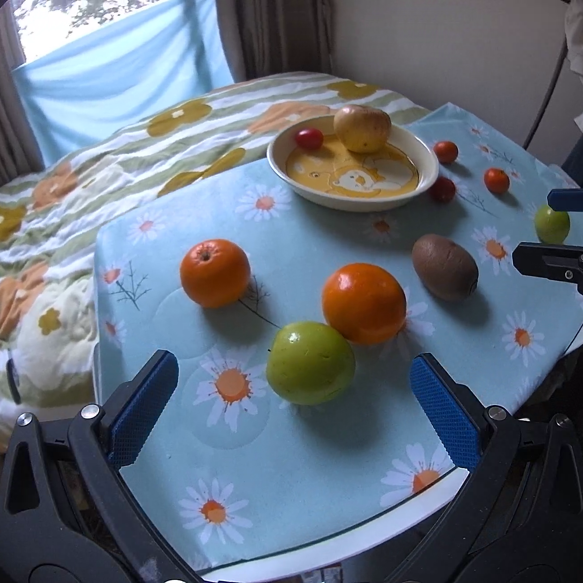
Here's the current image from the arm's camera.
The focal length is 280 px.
**Question:** Find the kiwi in the camera frame (x right, y down, z forward) and report its coordinates in centimeters.
**Answer:** (11.7, -0.6, 19.4)

**Question:** Using the camera axes x right, y down, z forward, what are the x, y, z coordinates of the green apple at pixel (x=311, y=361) in centimeters?
**Answer:** (0.8, 4.7, 14.5)

